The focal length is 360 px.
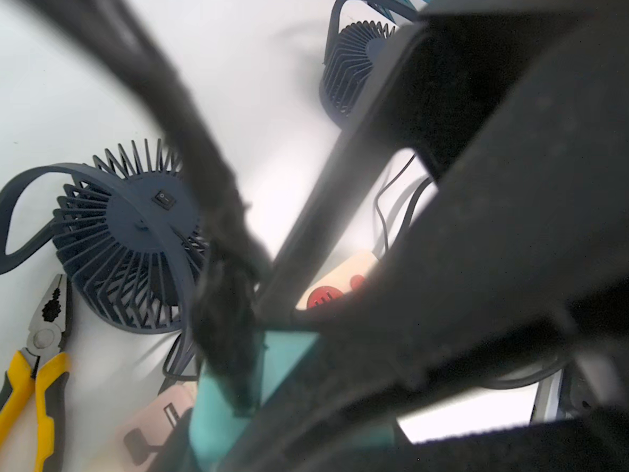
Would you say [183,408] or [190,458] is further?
[183,408]

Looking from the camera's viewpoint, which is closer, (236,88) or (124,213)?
(124,213)

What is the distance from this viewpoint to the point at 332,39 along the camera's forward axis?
0.408 meters

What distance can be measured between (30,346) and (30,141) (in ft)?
0.588

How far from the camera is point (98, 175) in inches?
7.24

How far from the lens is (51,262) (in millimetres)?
262

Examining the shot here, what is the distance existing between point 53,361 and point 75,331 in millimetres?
27

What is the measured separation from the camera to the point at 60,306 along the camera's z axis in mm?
238

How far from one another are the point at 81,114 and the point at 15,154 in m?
0.068

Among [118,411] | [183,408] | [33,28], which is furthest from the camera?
[33,28]

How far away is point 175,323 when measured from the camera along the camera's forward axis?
251mm

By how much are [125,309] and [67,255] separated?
0.049m

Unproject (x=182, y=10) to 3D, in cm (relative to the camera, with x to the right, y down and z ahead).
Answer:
(-17.0, -27.0, 43.2)

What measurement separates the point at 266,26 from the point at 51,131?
29.6 cm

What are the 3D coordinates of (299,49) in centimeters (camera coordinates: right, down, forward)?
(-2.1, -23.3, 46.5)

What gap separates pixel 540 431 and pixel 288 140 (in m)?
0.358

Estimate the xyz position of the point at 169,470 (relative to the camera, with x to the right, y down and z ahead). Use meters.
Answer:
(-0.029, 0.043, 0.071)

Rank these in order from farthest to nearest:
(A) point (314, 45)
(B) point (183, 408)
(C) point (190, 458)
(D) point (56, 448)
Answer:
(A) point (314, 45), (D) point (56, 448), (B) point (183, 408), (C) point (190, 458)

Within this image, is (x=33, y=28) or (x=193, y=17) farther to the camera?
(x=193, y=17)

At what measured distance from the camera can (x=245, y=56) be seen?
0.429m

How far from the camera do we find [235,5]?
469 mm

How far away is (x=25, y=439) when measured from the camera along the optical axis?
21.4cm

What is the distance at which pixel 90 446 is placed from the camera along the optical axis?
22.4cm
